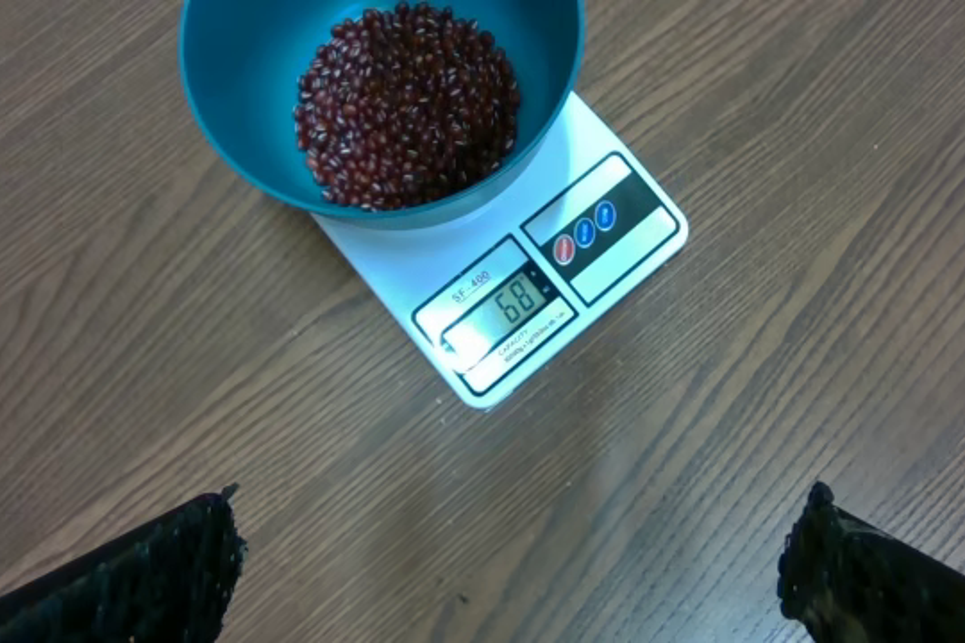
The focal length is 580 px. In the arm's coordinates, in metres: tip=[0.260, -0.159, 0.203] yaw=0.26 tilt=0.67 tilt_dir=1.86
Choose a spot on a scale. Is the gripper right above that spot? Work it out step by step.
Scale: pixel (494, 283)
Going straight down, the gripper lands at: (527, 473)
Offset right in the image ≈ -0.018 m
Offset up in the image ≈ 0.096 m
Image right, in the arm's axes = (cos(yaw), sin(yaw)) = (cos(0.26), sin(0.26)) = (0.966, 0.257)
Image up, in the arm's axes = (-sin(yaw), cos(yaw)) = (-0.257, 0.966)
Move = offset right × image right + offset up × image up = -0.018 × (0.966, 0.257) + 0.096 × (-0.257, 0.966) = (-0.042, 0.088) m
Goal = tip + move = (0.260, -0.159) + (-0.042, 0.088) = (0.218, -0.071) m
Length of the move = √((-0.042)² + 0.088²) = 0.098 m
Lined up (within 0.02 m)? 0.098 ≥ 0.02, so no
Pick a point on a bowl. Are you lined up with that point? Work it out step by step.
Bowl: pixel (247, 38)
Going straight down, the gripper lands at: (527, 473)
Offset right in the image ≈ -0.132 m
Offset up in the image ≈ 0.199 m
Image right, in the arm's axes = (cos(yaw), sin(yaw)) = (cos(0.26), sin(0.26)) = (0.966, 0.257)
Image up, in the arm's axes = (-sin(yaw), cos(yaw)) = (-0.257, 0.966)
Move = offset right × image right + offset up × image up = -0.132 × (0.966, 0.257) + 0.199 × (-0.257, 0.966) = (-0.179, 0.158) m
Goal = tip + move = (0.260, -0.159) + (-0.179, 0.158) = (0.081, -0.001) m
Length of the move = √((-0.179)² + 0.158²) = 0.239 m
Lined up (within 0.02 m)? 0.239 ≥ 0.02, so no
